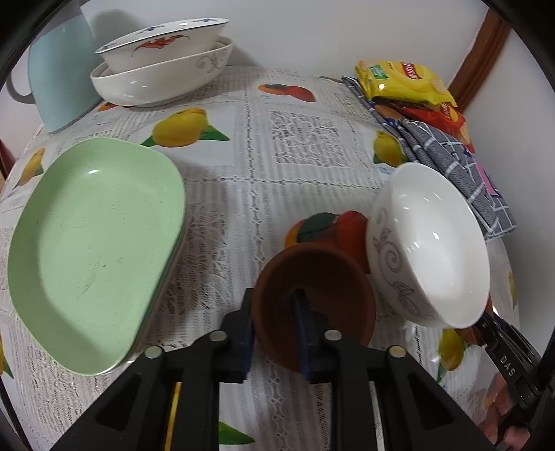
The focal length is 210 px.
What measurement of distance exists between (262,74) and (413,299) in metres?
0.363

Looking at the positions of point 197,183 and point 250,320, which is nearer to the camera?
point 250,320

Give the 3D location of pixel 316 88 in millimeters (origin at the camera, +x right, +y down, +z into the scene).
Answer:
(68, -245, 273)

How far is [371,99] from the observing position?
27.0cm

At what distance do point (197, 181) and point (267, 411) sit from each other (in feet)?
0.552

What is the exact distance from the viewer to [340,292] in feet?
0.374

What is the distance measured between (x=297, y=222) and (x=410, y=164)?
9.6 cm

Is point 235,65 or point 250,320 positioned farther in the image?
point 235,65

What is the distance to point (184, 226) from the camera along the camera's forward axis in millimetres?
100

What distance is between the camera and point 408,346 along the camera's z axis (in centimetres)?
12.9

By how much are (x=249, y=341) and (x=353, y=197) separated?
14.8 centimetres

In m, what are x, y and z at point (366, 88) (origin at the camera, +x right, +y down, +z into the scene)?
(0.152, -0.249, 0.258)

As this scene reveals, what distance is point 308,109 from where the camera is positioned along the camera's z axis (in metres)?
0.230

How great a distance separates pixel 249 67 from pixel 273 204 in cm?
31.1

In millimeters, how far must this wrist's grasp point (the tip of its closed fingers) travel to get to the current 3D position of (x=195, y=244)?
61

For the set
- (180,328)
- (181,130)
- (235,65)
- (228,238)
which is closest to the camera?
(180,328)

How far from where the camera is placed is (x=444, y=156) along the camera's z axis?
17.8 cm

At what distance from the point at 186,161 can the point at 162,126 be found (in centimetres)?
5.9

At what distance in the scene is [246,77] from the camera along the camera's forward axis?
25.5 centimetres

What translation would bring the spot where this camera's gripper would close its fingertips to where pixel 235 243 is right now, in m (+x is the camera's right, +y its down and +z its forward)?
(-0.025, -0.034, 0.009)

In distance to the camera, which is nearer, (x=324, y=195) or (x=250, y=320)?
(x=250, y=320)

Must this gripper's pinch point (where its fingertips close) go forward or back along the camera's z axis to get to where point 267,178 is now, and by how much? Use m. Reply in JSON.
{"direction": "forward", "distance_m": 0.037}

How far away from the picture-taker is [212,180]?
156mm

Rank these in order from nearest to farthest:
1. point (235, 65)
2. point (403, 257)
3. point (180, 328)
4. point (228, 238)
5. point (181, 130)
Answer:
point (403, 257)
point (180, 328)
point (228, 238)
point (181, 130)
point (235, 65)

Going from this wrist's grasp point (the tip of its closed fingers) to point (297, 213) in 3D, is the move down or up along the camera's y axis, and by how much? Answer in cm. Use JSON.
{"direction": "up", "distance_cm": 5.6}

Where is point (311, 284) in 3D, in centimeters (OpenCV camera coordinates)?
(2.1, 2.5, 12.0)

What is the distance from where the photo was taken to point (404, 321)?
13.8 cm
